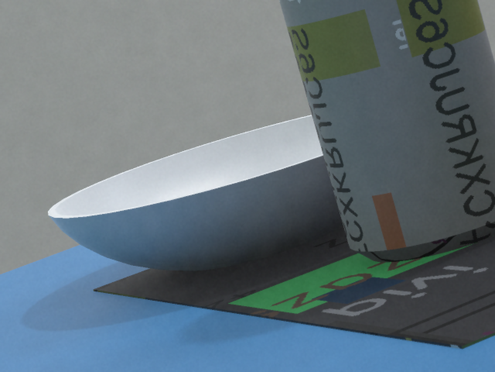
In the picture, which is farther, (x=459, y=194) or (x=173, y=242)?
(x=173, y=242)

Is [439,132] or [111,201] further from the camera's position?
[111,201]

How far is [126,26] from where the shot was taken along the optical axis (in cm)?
351.7

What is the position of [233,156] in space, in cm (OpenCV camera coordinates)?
(-0.6, -1.3, 81.6)

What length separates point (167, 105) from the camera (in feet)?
11.61

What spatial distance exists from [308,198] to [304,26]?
0.08 m

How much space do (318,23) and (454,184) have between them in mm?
71

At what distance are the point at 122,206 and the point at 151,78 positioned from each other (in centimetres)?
275.3

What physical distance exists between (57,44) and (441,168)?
2.96 metres

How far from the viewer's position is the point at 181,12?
11.527ft

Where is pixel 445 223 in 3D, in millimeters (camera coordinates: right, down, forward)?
(67, 13, 612)

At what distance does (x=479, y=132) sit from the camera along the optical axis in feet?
2.02

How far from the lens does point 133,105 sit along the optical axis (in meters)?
3.54

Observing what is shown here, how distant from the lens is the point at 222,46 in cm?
352.3

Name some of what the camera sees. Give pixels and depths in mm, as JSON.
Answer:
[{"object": "bowl", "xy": [214, 213], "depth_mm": 668}]

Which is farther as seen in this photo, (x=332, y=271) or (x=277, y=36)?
(x=277, y=36)

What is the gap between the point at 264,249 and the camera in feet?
2.29

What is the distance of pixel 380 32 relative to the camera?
0.60 metres
